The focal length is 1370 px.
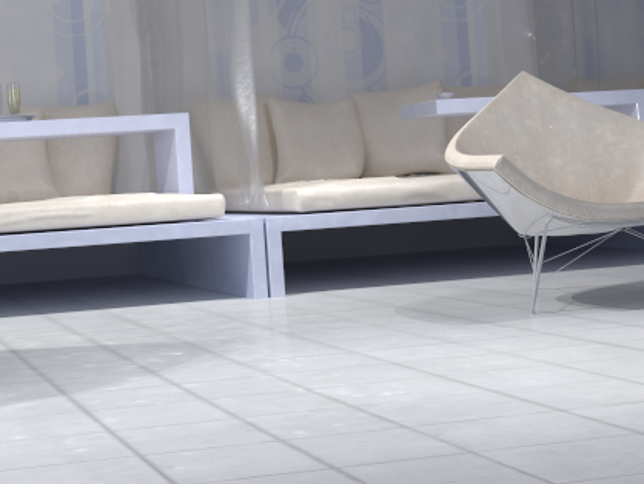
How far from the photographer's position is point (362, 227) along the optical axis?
7.43m

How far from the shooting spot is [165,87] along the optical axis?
634 cm

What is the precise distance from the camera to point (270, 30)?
7.44 meters

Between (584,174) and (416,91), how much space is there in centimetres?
284

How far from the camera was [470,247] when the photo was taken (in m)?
7.65

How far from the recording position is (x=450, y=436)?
2321 millimetres

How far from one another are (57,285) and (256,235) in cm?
166

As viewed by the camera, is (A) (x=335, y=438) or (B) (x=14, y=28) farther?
(B) (x=14, y=28)

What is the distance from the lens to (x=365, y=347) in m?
3.54

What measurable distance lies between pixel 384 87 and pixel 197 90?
199 cm

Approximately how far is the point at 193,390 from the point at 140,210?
2126 millimetres

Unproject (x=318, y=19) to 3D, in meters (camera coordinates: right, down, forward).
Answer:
(-0.02, -1.23, 7.53)

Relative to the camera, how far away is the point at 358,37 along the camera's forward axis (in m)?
7.61

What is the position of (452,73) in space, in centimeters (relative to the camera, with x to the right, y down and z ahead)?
(73, -95, 781)

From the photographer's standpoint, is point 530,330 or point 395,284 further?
point 395,284

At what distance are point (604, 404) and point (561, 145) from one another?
2.25 m

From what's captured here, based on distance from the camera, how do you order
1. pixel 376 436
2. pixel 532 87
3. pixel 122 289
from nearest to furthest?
pixel 376 436, pixel 532 87, pixel 122 289

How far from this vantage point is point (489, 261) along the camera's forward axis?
6.48m

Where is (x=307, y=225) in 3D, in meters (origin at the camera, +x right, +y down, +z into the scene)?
(-0.06, -0.06, 5.18)

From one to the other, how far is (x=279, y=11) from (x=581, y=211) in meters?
3.65

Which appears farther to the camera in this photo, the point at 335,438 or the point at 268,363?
the point at 268,363

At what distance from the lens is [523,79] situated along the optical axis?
15.8 feet

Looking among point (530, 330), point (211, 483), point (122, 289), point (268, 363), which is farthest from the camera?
point (122, 289)
